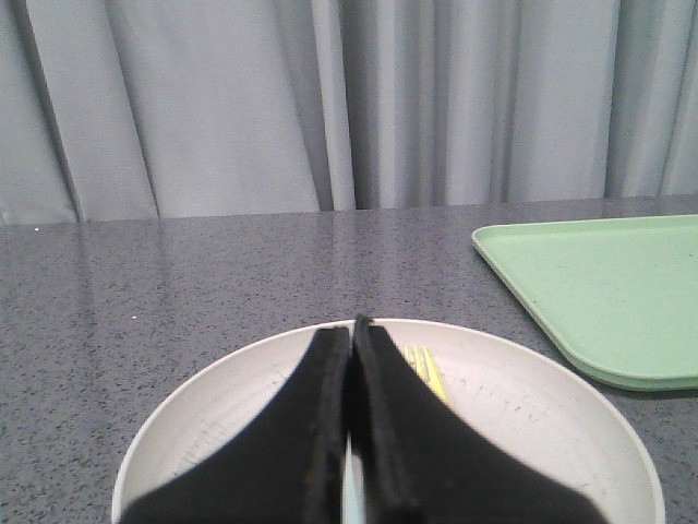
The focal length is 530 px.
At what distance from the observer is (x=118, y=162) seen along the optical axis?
0.621 m

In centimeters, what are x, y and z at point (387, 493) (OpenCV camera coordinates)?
(0.4, 3.0, 6.3)

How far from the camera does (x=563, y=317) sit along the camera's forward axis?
1.178 feet

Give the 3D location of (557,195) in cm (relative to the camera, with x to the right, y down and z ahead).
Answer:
(25.7, -5.2, 66.5)

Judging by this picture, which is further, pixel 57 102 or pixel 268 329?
pixel 57 102

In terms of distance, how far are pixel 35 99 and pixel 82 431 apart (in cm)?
47.0

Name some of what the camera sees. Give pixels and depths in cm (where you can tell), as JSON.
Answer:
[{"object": "yellow fork", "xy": [425, 372]}, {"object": "round cream-white plate", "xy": [524, 409], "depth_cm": 25.8}]

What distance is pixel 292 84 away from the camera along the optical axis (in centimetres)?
62.5

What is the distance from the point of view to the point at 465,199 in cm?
66.1

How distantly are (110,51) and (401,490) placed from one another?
2.070ft

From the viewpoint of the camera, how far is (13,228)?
63.7 centimetres

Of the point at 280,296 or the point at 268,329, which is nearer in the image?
the point at 268,329

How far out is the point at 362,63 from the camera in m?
0.631

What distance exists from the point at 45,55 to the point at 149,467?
52.2 cm

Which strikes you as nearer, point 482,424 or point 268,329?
point 482,424

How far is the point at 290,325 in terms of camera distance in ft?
1.204

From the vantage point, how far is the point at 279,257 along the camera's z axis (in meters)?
0.502

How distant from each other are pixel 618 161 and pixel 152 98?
1.850ft
